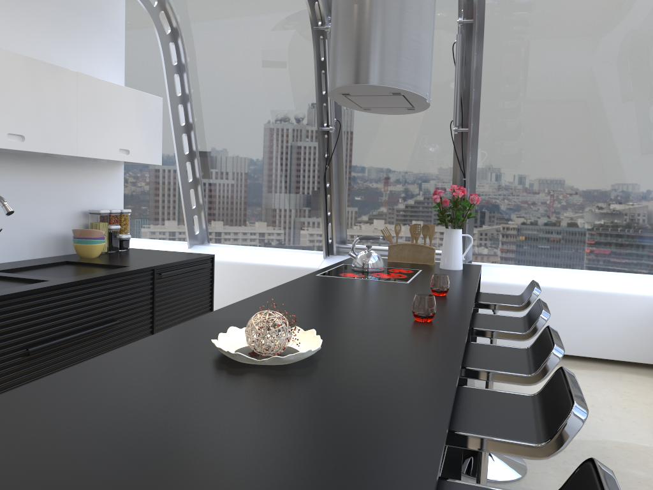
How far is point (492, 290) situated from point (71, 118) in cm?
361

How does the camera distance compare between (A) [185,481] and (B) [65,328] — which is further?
(B) [65,328]

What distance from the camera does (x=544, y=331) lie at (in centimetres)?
229

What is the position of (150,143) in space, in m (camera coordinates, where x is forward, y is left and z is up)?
(4.24, 1.32, 0.76)

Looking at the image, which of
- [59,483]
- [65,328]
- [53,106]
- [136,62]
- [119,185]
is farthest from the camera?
[136,62]

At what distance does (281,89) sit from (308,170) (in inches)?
32.9

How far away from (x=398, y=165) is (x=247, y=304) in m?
3.30

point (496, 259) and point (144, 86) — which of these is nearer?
point (496, 259)

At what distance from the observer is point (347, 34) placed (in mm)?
3049

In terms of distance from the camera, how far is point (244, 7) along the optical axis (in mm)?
5196

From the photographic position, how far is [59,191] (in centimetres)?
385

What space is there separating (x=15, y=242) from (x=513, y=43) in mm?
4094

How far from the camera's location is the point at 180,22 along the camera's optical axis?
548 cm

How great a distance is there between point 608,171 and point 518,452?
4.15 m

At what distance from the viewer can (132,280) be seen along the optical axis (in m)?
3.36

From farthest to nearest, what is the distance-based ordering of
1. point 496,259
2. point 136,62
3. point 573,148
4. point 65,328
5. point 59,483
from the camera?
point 136,62 → point 496,259 → point 573,148 → point 65,328 → point 59,483

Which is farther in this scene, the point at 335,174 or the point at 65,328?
the point at 335,174

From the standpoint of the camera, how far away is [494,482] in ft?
8.93

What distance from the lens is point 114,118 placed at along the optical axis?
151 inches

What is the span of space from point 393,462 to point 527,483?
2.01 meters

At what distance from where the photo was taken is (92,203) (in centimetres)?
417

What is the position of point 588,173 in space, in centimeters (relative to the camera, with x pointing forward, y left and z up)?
(496, -230, 62)

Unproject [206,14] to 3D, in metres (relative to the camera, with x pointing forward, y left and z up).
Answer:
(5.34, 1.13, 2.17)
